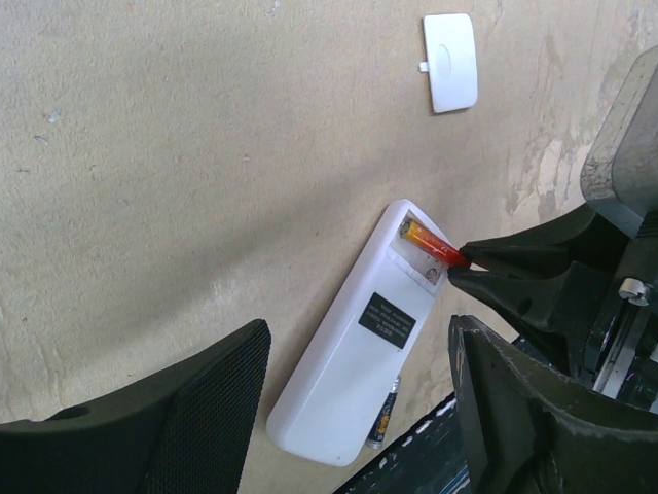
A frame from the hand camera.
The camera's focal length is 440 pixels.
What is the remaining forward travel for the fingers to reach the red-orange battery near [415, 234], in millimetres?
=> Around 77 mm
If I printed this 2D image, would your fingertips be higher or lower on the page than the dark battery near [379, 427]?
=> Higher
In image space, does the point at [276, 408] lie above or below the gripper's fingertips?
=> Below
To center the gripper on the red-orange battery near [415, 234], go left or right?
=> Right
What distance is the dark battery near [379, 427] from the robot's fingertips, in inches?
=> Around 4.8 in
